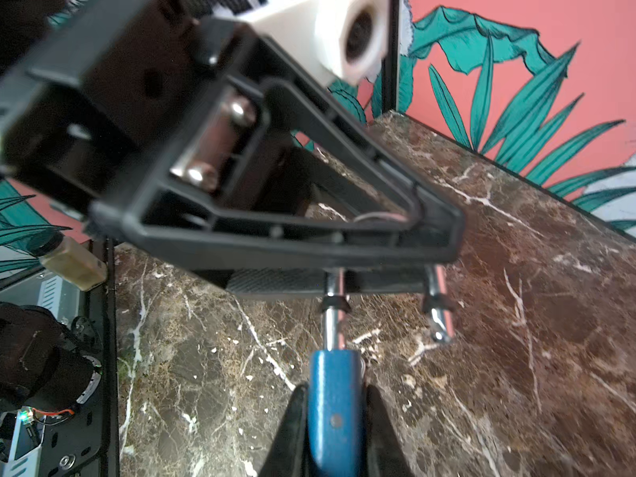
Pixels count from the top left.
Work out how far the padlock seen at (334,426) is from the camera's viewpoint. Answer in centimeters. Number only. 6.3
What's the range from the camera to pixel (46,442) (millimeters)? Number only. 338
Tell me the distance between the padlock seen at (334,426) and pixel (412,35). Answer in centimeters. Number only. 73.2
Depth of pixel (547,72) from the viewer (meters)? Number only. 0.402
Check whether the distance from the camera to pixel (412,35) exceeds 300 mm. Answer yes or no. Yes.
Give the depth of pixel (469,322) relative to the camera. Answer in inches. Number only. 13.1
